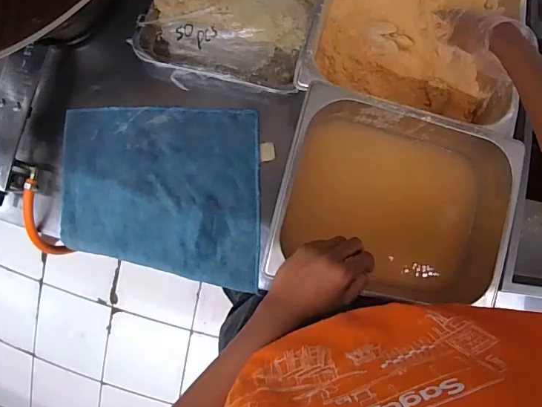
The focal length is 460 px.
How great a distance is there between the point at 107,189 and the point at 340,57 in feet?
1.45

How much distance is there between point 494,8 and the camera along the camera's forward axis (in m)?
0.69

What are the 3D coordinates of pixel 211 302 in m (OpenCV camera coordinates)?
(-0.214, 0.351, 1.590)

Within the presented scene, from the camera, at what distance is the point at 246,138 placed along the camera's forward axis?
72.6cm

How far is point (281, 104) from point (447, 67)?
0.966 ft

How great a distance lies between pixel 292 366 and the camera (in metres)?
0.42

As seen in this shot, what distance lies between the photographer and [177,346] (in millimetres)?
1562

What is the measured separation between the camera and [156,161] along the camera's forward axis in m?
0.72

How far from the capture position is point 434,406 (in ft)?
0.85

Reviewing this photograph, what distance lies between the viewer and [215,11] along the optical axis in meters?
0.66

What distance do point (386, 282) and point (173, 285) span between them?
3.403 feet

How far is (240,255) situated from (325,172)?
0.19 metres

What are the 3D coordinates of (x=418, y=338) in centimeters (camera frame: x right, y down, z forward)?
(12.7, 12.1, 37.5)

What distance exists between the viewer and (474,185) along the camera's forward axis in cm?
65.6

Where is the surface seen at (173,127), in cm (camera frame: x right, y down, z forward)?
(-16.2, -12.2, 73.3)

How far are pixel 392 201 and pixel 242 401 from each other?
399 mm

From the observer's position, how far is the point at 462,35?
57.1cm
